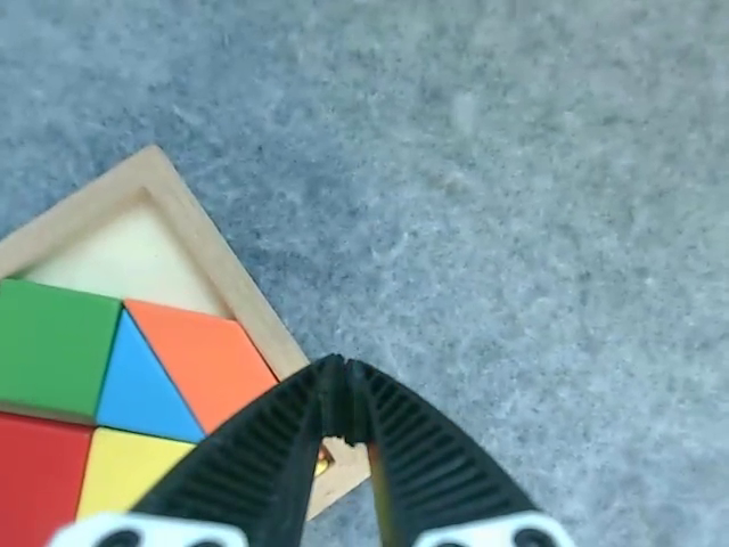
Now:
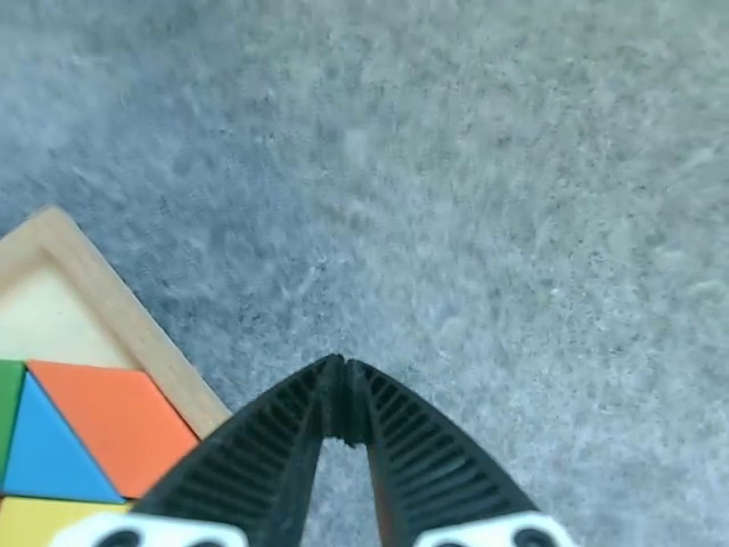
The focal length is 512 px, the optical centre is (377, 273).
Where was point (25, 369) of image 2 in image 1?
[122, 307]
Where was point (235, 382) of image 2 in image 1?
[319, 338]
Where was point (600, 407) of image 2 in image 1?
[678, 401]
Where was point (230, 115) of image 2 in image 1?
[334, 67]
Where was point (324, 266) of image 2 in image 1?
[416, 232]
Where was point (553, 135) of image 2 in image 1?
[662, 118]
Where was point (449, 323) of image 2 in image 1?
[537, 301]
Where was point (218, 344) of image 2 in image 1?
[306, 300]
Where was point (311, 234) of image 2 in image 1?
[406, 198]
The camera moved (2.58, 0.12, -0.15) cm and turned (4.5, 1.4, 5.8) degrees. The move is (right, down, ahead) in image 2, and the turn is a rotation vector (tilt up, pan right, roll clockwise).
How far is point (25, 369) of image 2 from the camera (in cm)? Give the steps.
In image 1: (122, 307)
Lens distortion: small
With the camera's turn undone = (122, 307) rotated by (-4.5, -1.4, -5.8) degrees = (110, 375)
Parallax in x = 110 − 25 = 85 px
Pixels from centre = 110 − 377 = -267 px
Depth = (focal length × move right − pixels from centre × move ahead) / parallax = (512 × 2.58 − (-267) × (-0.15)) / 85 = (1320.96 − 40.05) / 85 = 1280.91 / 85 = 15.1 cm
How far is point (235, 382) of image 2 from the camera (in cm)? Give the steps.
In image 1: (319, 338)
Lens distortion: small
With the camera's turn undone = (319, 338) rotated by (-4.5, -1.4, -5.8) degrees = (314, 386)
Parallax in x = 314 − 235 = 79 px
Pixels from centre = 314 − 377 = -63 px
Depth = (focal length × move right − pixels from centre × move ahead) / parallax = (512 × 2.58 − (-63) × (-0.15)) / 79 = (1320.96 − 9.45) / 79 = 1311.51 / 79 = 16.6 cm
